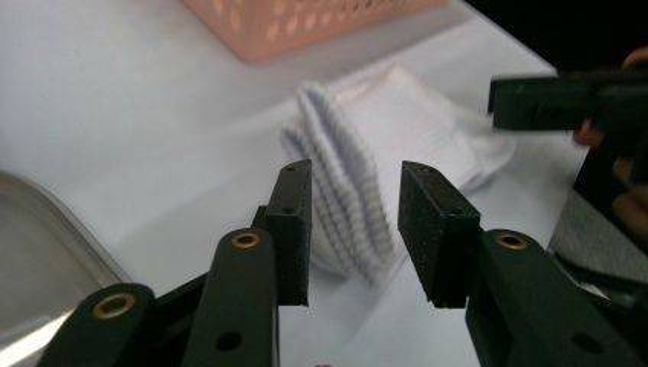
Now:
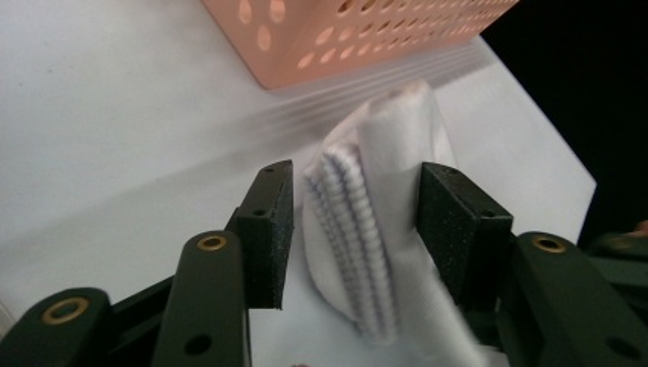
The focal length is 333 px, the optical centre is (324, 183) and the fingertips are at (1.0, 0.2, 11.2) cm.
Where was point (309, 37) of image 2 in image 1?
[267, 8]
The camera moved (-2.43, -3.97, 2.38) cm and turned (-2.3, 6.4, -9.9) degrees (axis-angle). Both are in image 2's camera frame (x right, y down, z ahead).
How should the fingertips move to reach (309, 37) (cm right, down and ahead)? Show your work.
Same point in image 1: (267, 8)
Lens distortion: small
Corrected for the turn = (267, 8) rotated by (2.3, -6.4, 9.9) degrees = (260, -24)
Disparity in y = -24 - 37 = -61 px
Pixels from centre = -24 - 183 = -207 px
Depth = (focal length * move down - pixels from centre * move ahead) / disparity = (333 * (-3.97) - (-207) * 2.38) / (-61) = (-1322.01 - (-492.66)) / (-61) = -829.35 / (-61) = 13.6 cm
Right of the camera = (x - centre x) * depth / focal length = (309 - 324) * 13.6 / 333 = -0.6 cm
Down from the camera = (y - centre y) * depth / focal length = (37 - 183) * 13.6 / 333 = -6.0 cm
From the fingertips = (right, down, depth) - fingertips = (-0.6, -6.0, 13.6) - (1.0, 0.2, 11.2) = (-1.6, -6.2, 2.4) cm
Between the fingers? no
